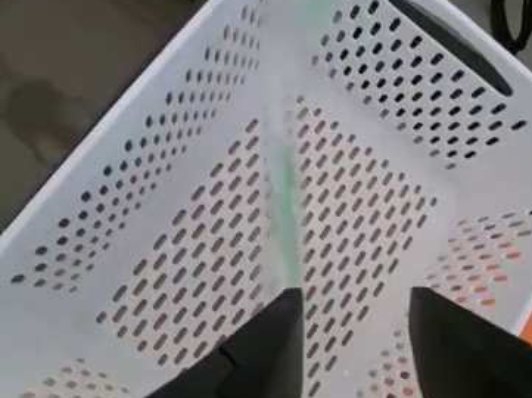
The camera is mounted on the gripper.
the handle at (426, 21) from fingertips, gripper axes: Right: 35 millimetres, up: 65 millimetres, forward: 103 millimetres
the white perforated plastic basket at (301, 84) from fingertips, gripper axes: Left: 15 millimetres, up: 37 millimetres, forward: 156 millimetres
